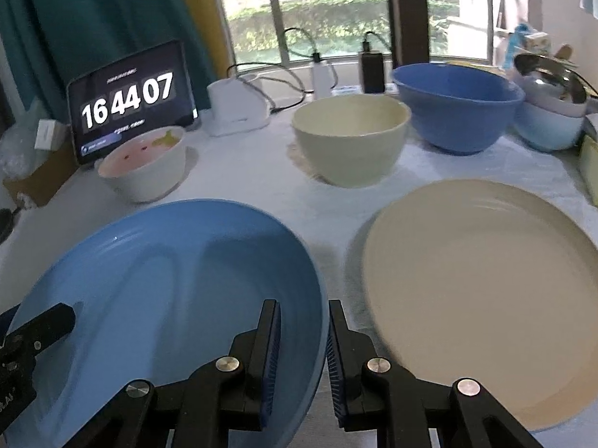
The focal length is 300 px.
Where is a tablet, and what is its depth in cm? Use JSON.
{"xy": [133, 100], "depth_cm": 42.4}
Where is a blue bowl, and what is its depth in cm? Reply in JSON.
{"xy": [458, 106], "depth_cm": 23.6}
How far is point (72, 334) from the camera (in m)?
0.142
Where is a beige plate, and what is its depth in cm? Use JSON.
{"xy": [491, 300], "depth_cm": 16.8}
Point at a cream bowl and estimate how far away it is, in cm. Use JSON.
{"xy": [349, 141], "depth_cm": 23.1}
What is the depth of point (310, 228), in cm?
25.3
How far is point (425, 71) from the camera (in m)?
0.329
